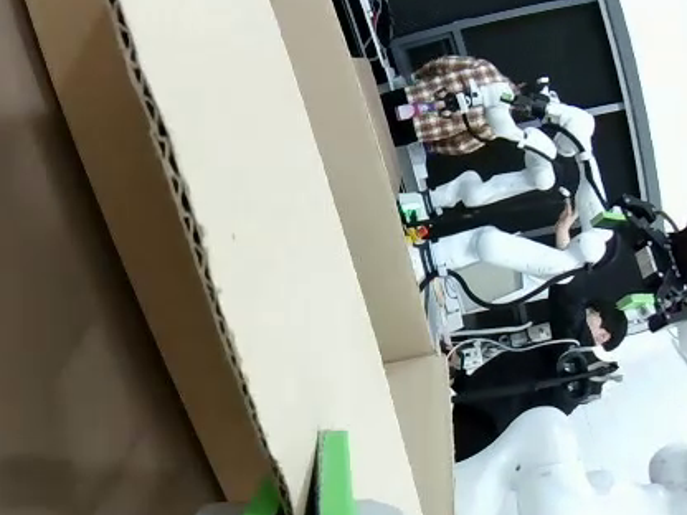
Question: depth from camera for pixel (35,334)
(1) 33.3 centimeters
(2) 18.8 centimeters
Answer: (2)

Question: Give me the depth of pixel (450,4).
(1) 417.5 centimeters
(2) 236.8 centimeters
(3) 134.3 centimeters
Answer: (1)

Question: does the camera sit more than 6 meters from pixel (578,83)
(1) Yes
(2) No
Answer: (2)

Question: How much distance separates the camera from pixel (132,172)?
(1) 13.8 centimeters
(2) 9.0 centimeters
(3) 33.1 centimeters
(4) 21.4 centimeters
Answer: (4)

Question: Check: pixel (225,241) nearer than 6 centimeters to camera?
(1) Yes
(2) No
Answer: (2)

